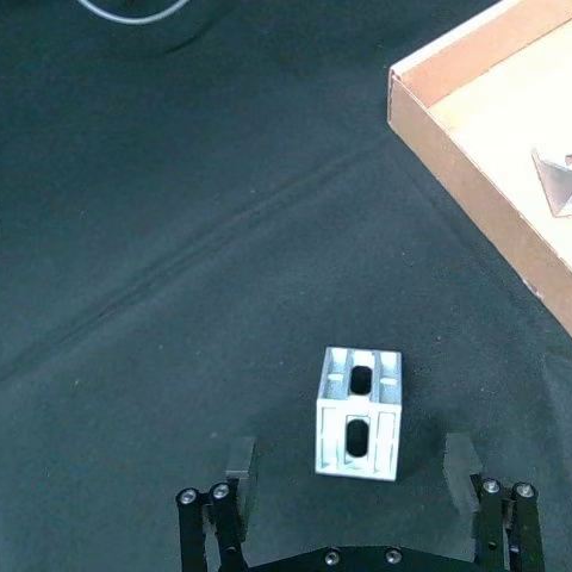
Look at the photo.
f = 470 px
* **required jaw opening for the angle iron:** 3.4 centimeters
* **the angle iron overall length:** 5.5 centimeters
